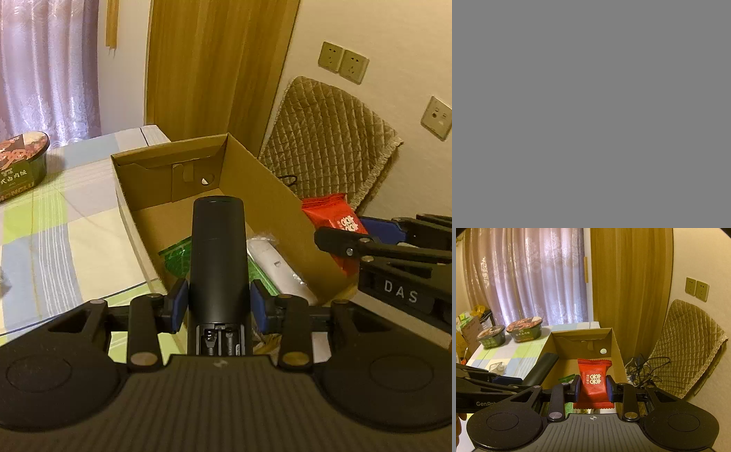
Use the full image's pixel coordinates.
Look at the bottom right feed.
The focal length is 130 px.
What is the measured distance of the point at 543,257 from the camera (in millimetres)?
1117

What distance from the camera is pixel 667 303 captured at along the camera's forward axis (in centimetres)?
71.8

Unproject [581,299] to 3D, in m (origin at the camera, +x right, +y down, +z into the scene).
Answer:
(-0.145, -0.551, 1.461)

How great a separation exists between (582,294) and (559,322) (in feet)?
1.513

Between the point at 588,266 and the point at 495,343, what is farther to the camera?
the point at 588,266

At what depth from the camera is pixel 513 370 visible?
450 millimetres

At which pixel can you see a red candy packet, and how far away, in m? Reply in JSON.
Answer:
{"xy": [594, 382], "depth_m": 0.131}

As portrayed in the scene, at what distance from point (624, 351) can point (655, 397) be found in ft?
2.837

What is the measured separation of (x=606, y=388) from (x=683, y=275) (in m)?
0.763

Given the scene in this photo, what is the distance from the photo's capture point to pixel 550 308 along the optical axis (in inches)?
59.19

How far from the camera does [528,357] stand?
51.3 centimetres

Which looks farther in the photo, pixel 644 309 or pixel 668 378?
pixel 644 309

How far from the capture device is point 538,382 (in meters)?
0.179

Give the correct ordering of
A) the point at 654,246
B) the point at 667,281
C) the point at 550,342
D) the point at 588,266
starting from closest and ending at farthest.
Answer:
the point at 550,342 → the point at 654,246 → the point at 667,281 → the point at 588,266

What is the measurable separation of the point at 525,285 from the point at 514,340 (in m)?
1.005

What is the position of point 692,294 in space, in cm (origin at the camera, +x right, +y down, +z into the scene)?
(51.8, -26.9, 48.0)

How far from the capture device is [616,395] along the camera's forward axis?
3.72 inches

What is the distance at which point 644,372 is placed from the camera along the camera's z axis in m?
0.778
